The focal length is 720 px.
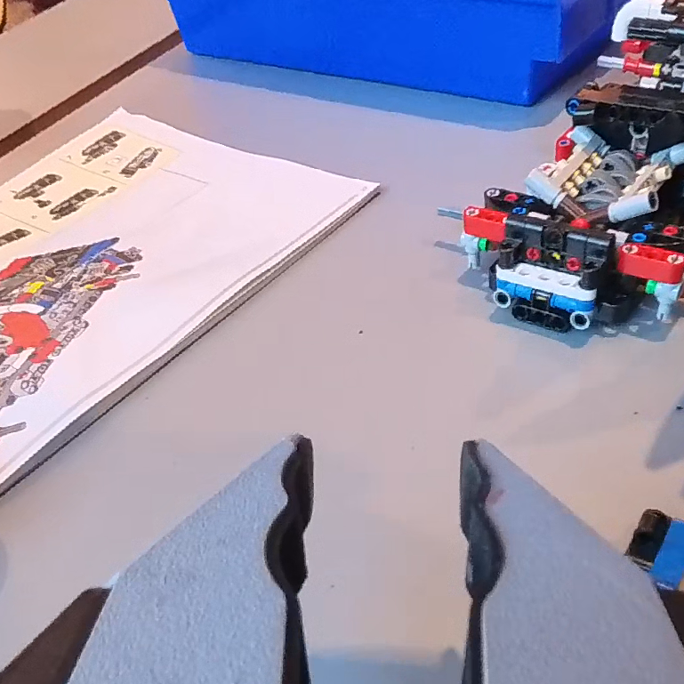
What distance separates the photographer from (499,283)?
0.920 ft

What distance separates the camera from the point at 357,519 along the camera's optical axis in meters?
0.220

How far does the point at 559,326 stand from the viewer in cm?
27.5

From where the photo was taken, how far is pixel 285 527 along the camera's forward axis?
0.103 m

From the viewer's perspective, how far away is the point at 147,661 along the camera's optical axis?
78 mm

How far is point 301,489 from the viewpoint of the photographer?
0.120 meters

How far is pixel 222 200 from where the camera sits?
15.41 inches

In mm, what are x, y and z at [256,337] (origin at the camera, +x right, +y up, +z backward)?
(-33, -3, -302)

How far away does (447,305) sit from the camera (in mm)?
300

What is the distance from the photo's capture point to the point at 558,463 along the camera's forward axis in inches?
8.85
